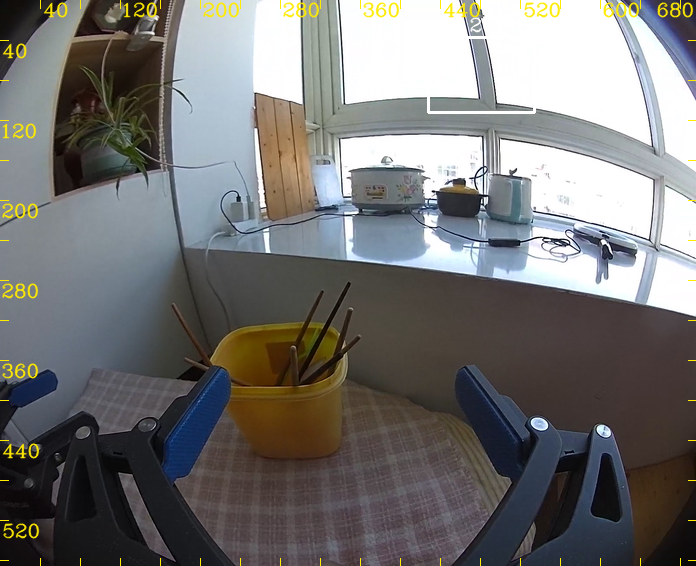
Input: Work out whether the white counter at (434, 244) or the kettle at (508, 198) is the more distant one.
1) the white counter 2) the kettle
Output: 2) the kettle
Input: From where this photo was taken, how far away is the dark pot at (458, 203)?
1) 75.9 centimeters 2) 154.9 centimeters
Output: 1) 75.9 centimeters
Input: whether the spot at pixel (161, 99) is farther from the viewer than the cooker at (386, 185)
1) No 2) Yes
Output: 1) No
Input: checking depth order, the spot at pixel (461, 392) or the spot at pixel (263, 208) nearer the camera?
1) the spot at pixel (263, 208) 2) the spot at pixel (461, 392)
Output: 2) the spot at pixel (461, 392)
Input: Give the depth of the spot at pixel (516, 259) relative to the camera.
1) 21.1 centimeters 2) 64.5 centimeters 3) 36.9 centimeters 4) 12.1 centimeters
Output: 3) 36.9 centimeters
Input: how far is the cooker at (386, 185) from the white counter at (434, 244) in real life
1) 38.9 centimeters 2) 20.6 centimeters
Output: 1) 38.9 centimeters
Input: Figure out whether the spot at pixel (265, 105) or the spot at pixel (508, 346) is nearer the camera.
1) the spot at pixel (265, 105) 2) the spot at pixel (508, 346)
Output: 2) the spot at pixel (508, 346)
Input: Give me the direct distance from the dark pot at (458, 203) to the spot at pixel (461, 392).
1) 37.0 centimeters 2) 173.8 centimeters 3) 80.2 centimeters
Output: 3) 80.2 centimeters
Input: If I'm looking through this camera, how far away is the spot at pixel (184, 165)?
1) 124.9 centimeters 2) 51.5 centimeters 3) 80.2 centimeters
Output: 2) 51.5 centimeters
